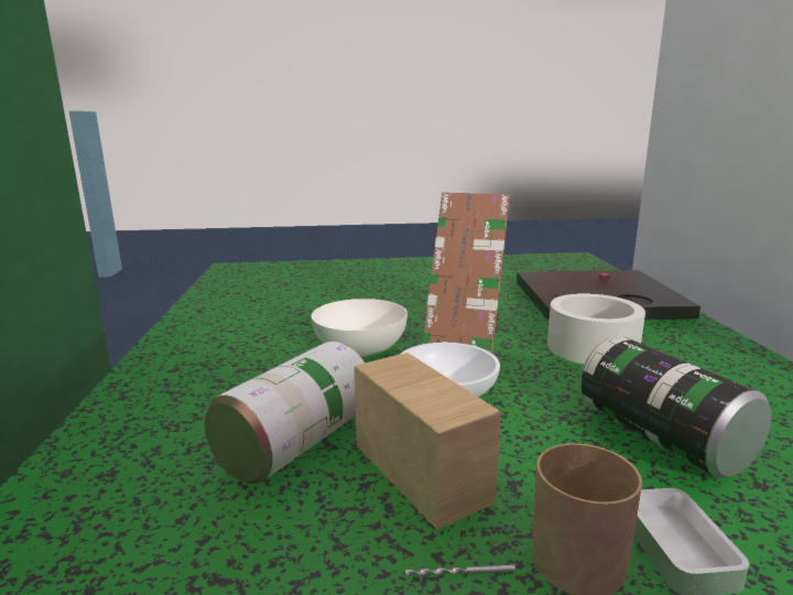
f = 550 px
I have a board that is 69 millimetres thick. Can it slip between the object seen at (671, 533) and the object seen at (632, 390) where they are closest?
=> No
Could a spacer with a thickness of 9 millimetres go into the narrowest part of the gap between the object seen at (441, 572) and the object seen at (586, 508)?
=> Yes
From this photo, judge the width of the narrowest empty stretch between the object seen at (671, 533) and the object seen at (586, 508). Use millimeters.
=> 15 millimetres
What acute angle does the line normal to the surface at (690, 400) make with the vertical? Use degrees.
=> 48°
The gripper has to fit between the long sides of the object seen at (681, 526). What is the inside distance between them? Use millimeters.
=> 35 millimetres
